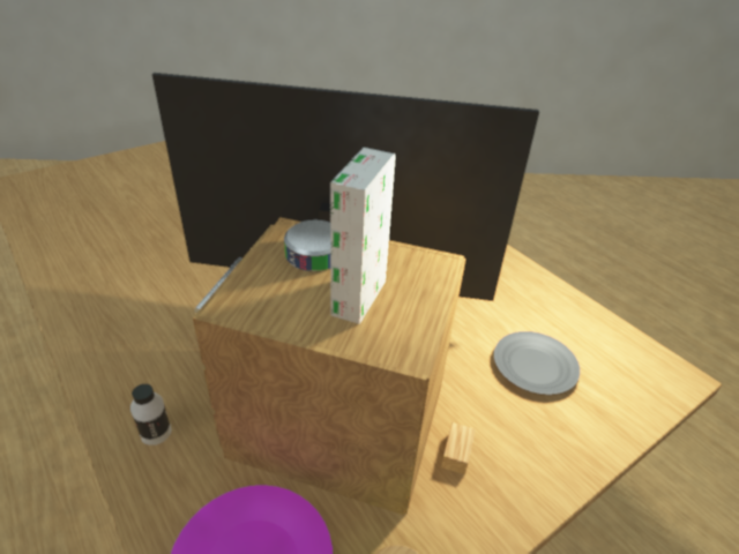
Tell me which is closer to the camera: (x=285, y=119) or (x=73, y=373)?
(x=285, y=119)

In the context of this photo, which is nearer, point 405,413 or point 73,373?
point 405,413

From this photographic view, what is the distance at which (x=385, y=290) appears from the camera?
0.727 metres

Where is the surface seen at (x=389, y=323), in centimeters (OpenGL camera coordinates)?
(2.5, -5.8, -67.6)

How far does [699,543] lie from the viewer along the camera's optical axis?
155.9 cm

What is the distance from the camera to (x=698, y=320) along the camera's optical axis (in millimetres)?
2314

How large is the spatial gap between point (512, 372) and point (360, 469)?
38.2 centimetres

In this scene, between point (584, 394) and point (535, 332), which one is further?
point (535, 332)

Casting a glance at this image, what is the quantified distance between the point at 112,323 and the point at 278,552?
577 millimetres

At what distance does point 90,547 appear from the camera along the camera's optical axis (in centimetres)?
147.7

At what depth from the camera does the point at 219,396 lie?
2.464 ft

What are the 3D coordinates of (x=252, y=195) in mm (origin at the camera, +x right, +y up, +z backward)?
(-200, 139, -934)

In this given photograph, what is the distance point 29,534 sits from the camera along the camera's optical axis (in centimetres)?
149.6

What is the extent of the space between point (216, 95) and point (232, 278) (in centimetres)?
30.1

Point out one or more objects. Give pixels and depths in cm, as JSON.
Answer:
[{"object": "monitor", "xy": [310, 137], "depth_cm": 85.3}, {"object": "plate", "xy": [537, 362], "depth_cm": 103.1}, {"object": "can", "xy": [310, 246], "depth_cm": 73.7}, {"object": "box", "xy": [360, 232], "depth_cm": 59.0}]

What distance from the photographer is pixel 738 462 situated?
5.823ft

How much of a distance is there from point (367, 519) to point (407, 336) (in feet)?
1.000

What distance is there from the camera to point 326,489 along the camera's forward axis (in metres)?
0.813
